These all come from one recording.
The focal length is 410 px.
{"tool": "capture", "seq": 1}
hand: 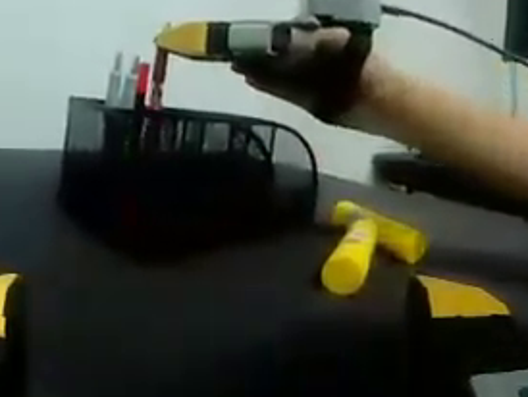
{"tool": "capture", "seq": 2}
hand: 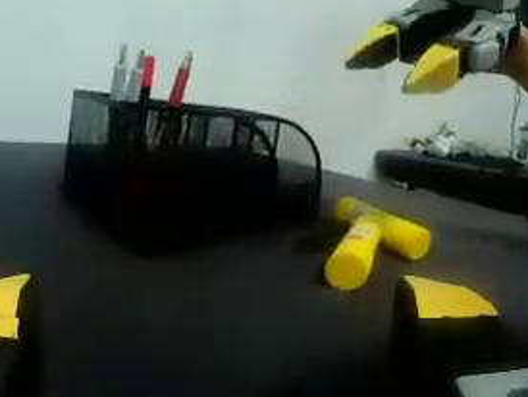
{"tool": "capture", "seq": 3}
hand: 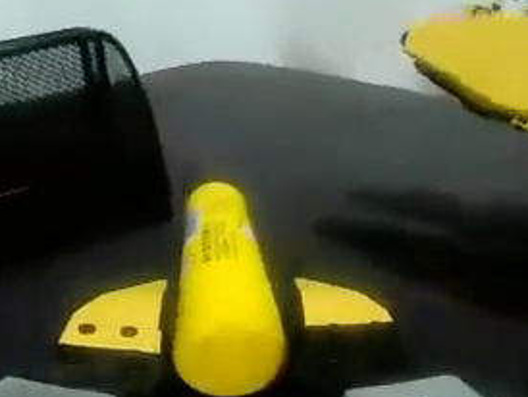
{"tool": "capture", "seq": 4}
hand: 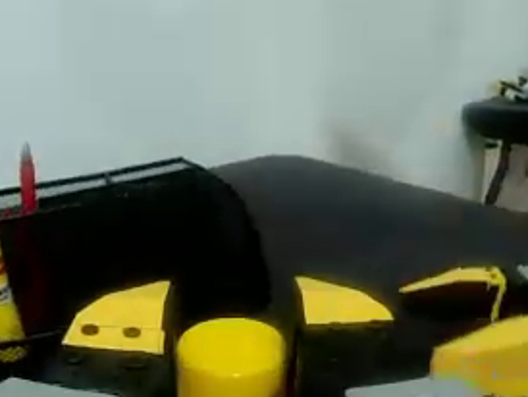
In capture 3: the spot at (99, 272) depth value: 17.5 cm
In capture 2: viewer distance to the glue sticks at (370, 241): 29.8 cm
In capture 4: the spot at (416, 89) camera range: 94.9 cm
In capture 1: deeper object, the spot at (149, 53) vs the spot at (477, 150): the spot at (149, 53)
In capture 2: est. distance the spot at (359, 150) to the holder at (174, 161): 103.1 cm
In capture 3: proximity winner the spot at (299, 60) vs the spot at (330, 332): the spot at (330, 332)
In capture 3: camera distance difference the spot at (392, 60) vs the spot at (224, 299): 81.3 cm
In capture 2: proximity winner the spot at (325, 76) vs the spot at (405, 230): the spot at (405, 230)
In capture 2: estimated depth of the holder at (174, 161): 32.7 cm
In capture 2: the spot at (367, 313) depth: 23.8 cm
